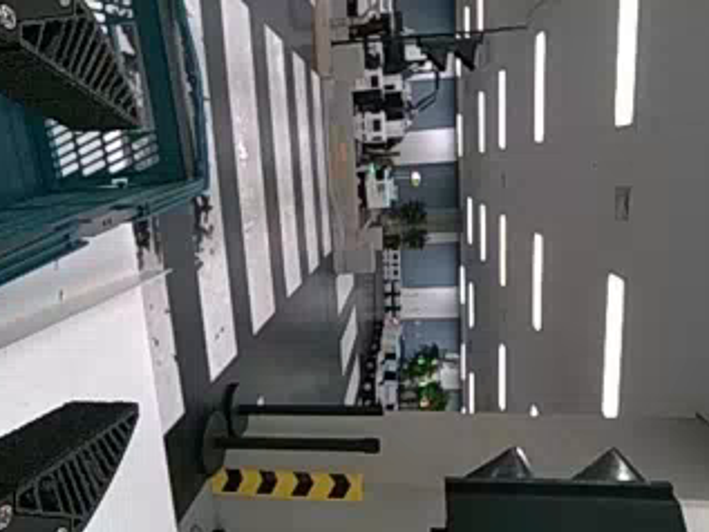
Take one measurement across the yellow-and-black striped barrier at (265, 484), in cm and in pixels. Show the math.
Real size ≈ 76.7 cm
Edges: (213, 482), (360, 488)
Apparent size = √((360 − 213)² + (488 − 482)²) = 147 px
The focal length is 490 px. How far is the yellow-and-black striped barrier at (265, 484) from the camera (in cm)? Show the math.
Distance from the camera = focal length × real size ÷ apparent size = 490 × 76.7 ÷ 147 = 255.7 cm
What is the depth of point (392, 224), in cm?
1236.7
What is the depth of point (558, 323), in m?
5.34
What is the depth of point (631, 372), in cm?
359.0
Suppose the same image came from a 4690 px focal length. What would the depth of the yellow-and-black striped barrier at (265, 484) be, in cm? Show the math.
Distance from the camera = focal length × real size ÷ apparent size = 4690 × 76.7 ÷ 147 = 2447.1 cm
